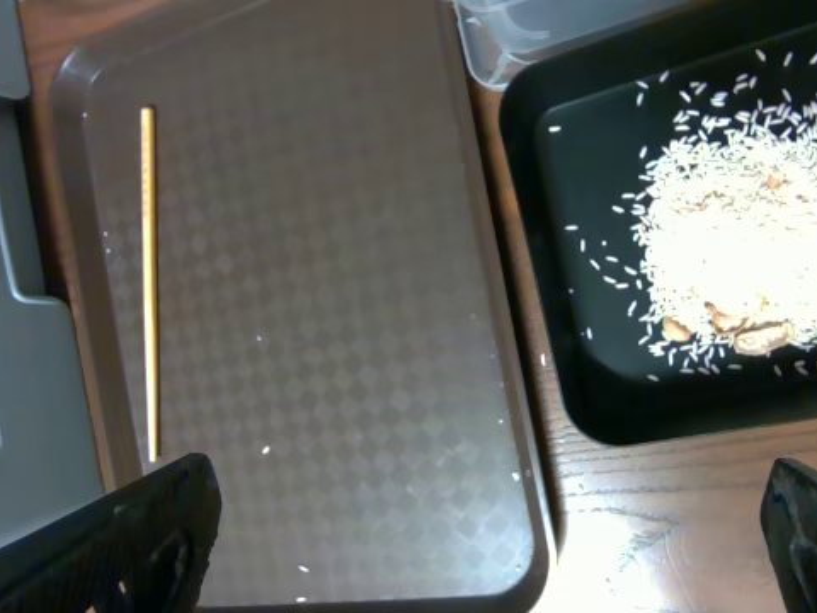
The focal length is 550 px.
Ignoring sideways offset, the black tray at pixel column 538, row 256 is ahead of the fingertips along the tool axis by 0.21 metres.
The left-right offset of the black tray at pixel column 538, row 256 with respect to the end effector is 0.03 metres right.
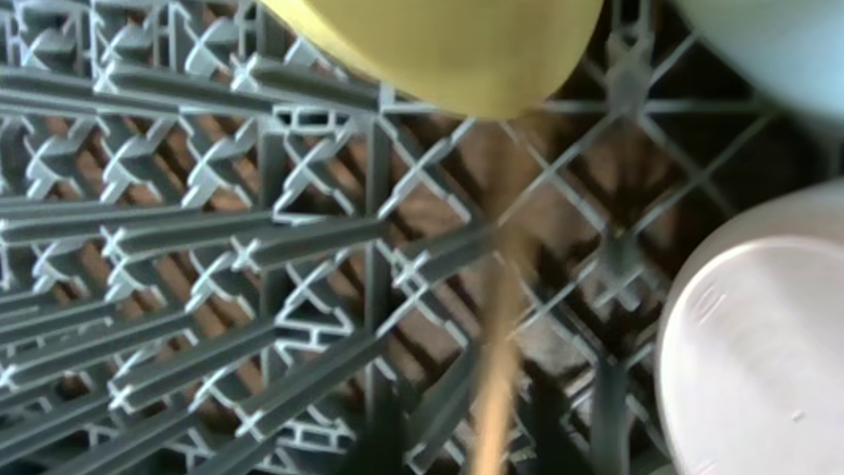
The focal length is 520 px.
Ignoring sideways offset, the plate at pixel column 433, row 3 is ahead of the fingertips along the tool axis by 0.03 metres.
